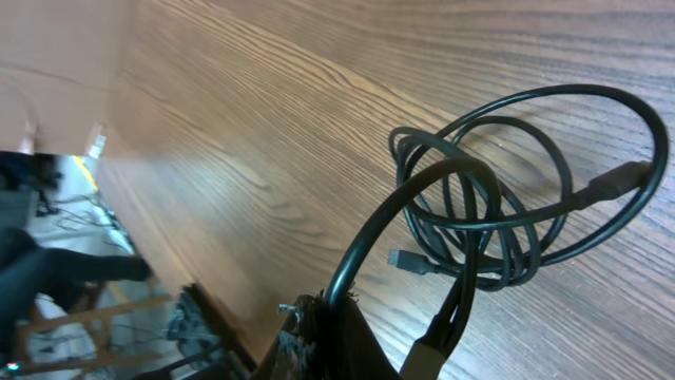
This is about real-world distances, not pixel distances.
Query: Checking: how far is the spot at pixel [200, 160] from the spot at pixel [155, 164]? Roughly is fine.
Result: About 127 mm.
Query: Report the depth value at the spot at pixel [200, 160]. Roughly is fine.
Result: The camera is 500 mm from the spot at pixel [200, 160].
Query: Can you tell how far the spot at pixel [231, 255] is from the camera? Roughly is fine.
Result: 459 mm.
